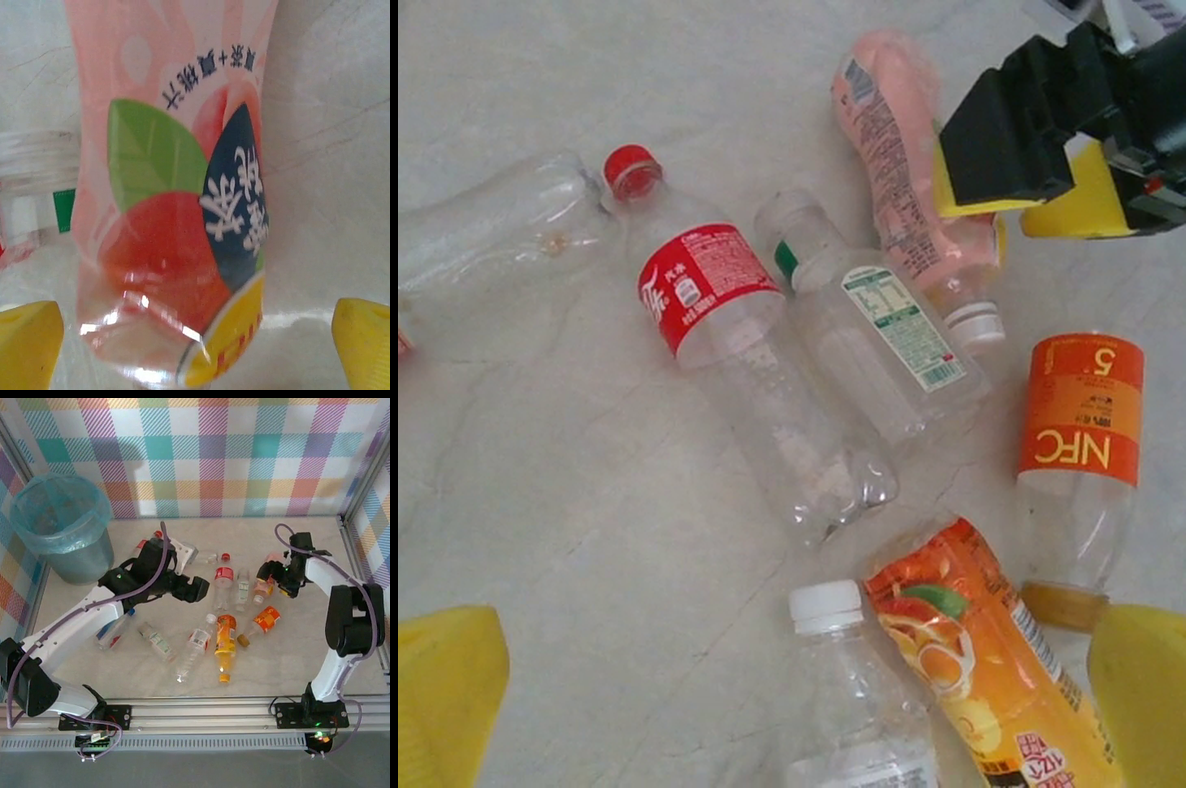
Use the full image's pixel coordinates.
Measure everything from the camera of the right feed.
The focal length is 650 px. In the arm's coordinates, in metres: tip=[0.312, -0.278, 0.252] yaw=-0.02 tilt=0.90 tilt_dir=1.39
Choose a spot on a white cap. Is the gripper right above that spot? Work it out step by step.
White cap: at (827, 608)
Spot straight below the gripper: (699, 673)
Gap right in the picture ≈ 0.053 m
Gap up in the picture ≈ 0.025 m
Picture right, in the arm's axes = (cos(yaw), sin(yaw)) = (cos(-0.02), sin(-0.02)) = (1.000, -0.020)
Picture up, in the arm's axes = (-sin(yaw), cos(yaw)) = (0.020, 1.000)
Move = gap right × picture right + gap up × picture up = 0.053 × (1.000, -0.020) + 0.025 × (0.020, 1.000) = (0.053, 0.024) m
Goal = tip + move = (0.312, -0.278) + (0.053, 0.024) = (0.365, -0.254) m
Distance to move = √(0.053² + 0.024²) = 0.058 m
Lined up (within 0.02 m)? 0.058 ≥ 0.02, so no
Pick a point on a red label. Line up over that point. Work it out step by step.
Red label: at (710, 289)
Spot straight below the gripper: (699, 673)
Gap right in the picture ≈ -0.007 m
Gap up in the picture ≈ 0.168 m
Picture right, in the arm's axes = (cos(yaw), sin(yaw)) = (cos(-0.02), sin(-0.02)) = (1.000, -0.020)
Picture up, in the arm's axes = (-sin(yaw), cos(yaw)) = (0.020, 1.000)
Move = gap right × picture right + gap up × picture up = -0.007 × (1.000, -0.020) + 0.168 × (0.020, 1.000) = (-0.004, 0.168) m
Goal = tip + move = (0.312, -0.278) + (-0.004, 0.168) = (0.308, -0.110) m
Distance to move = √((-0.004)² + 0.168²) = 0.168 m
Already lined up (within 0.02 m)? 0.168 ≥ 0.02, so no
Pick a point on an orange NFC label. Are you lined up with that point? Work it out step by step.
Orange NFC label: at (1076, 450)
Spot straight below the gripper: (699, 673)
Gap right in the picture ≈ 0.177 m
Gap up in the picture ≈ 0.100 m
Picture right, in the arm's axes = (cos(yaw), sin(yaw)) = (cos(-0.02), sin(-0.02)) = (1.000, -0.020)
Picture up, in the arm's axes = (-sin(yaw), cos(yaw)) = (0.020, 1.000)
Move = gap right × picture right + gap up × picture up = 0.177 × (1.000, -0.020) + 0.100 × (0.020, 1.000) = (0.179, 0.096) m
Goal = tip + move = (0.312, -0.278) + (0.179, 0.096) = (0.491, -0.182) m
Distance to move = √(0.179² + 0.096²) = 0.203 m
Lined up (within 0.02 m)? 0.203 ≥ 0.02, so no
